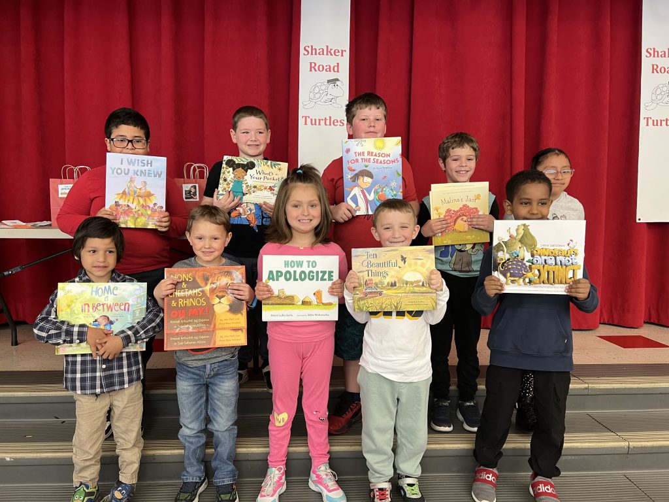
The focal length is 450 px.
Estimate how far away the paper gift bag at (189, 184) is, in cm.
329.1
